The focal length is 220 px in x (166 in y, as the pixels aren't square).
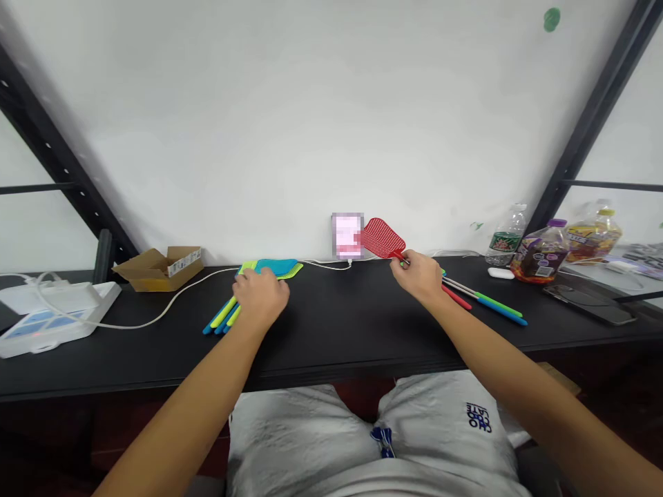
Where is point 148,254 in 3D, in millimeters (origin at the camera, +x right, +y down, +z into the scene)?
(-460, 21, 627)

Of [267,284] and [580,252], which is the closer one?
[267,284]

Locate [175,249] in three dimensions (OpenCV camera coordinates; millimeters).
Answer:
(-425, 5, 669)

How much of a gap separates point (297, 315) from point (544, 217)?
781 millimetres

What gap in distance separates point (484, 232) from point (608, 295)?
33.5 cm

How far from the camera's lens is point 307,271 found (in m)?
0.61

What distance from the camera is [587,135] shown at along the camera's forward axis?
44.1cm

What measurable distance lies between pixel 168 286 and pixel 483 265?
2.718 feet

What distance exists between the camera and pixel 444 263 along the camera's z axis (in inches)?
26.11

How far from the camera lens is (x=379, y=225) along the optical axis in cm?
40.2

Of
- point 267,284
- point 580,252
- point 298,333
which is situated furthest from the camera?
point 580,252

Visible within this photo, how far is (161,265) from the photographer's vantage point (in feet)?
2.08

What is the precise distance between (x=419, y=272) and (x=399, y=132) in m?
0.45

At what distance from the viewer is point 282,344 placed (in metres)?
0.45

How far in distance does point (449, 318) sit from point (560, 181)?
0.60 meters

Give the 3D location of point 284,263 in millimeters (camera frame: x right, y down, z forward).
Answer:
(-128, 57, 638)

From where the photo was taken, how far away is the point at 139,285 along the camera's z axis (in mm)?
561

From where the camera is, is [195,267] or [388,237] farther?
[195,267]

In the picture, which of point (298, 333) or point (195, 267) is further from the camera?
point (195, 267)

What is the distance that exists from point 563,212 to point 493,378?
71.2cm

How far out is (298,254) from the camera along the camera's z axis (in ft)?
2.17

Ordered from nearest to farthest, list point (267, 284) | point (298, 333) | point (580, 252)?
point (267, 284), point (298, 333), point (580, 252)

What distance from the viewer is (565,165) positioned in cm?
49.5
